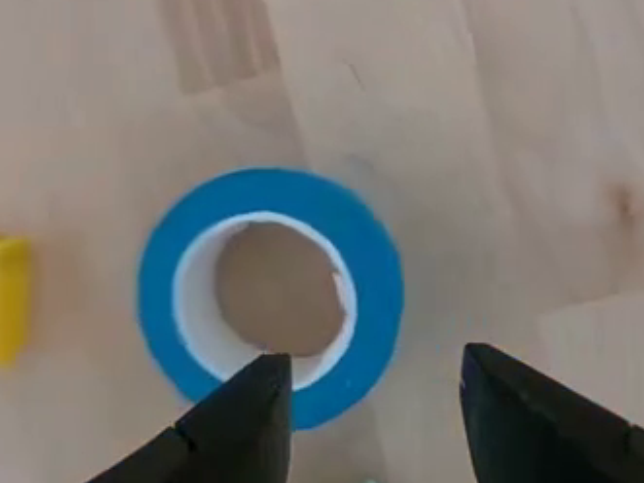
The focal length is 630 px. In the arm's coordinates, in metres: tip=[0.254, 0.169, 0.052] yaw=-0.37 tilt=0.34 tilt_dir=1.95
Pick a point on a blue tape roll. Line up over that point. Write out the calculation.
Blue tape roll: at (269, 289)
Going straight down, the gripper lands at: (391, 332)
Gap right in the image ~ -0.035 m
Gap up in the image ~ 0.005 m
Image right, in the arm's axes = (cos(yaw), sin(yaw)) = (cos(-0.37), sin(-0.37)) = (0.932, -0.362)
Image up, in the arm's axes = (-sin(yaw), cos(yaw)) = (0.362, 0.932)
Move = gap right * image right + gap up * image up = -0.035 * (0.932, -0.362) + 0.005 * (0.362, 0.932) = (-0.031, 0.017) m
Target = tip + move = (0.254, 0.169) + (-0.031, 0.017) = (0.223, 0.186) m
Distance to move = sqrt((-0.031)**2 + 0.017**2) = 0.035 m
Lined up before moving (within 0.02 m)? 0.035 >= 0.02, so no
